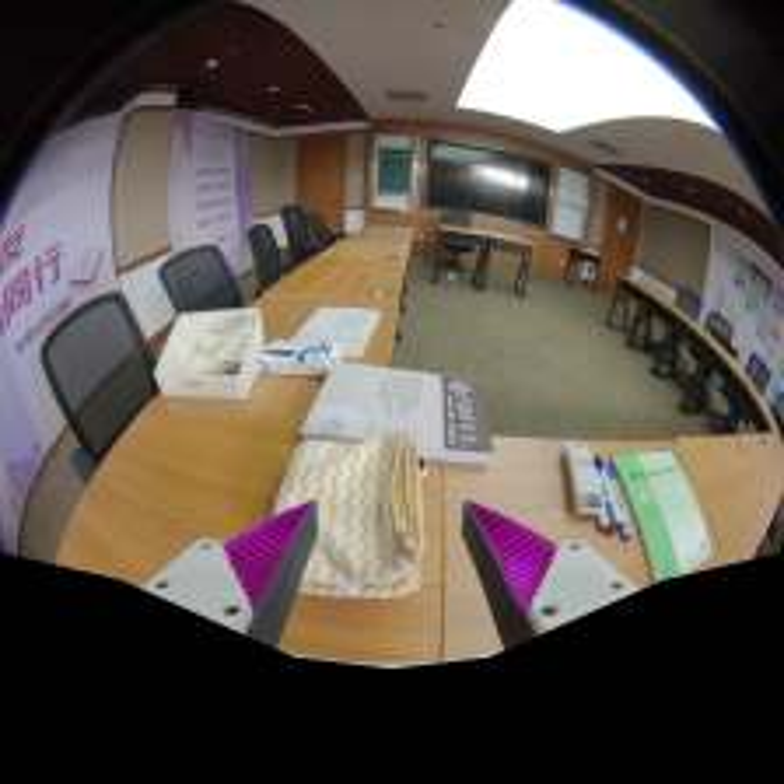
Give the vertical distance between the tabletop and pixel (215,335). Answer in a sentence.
It's 3.5 in up.
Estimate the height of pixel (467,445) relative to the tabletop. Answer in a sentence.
It's 1.1 in up.
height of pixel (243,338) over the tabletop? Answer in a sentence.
Its height is 3.1 in.
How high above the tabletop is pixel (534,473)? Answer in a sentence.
It's 0.0 in up.
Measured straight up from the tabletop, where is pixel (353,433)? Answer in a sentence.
It's 1.0 in up.
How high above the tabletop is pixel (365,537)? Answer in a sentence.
It's 2.6 in up.
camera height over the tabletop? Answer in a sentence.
The camera is at 13.4 in.
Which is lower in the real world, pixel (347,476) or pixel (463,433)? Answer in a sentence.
Pixel (463,433) is lower.
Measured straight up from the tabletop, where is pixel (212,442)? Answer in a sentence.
Its height is 0.0 in.
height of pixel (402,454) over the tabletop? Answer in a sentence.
Its height is 3.1 in.
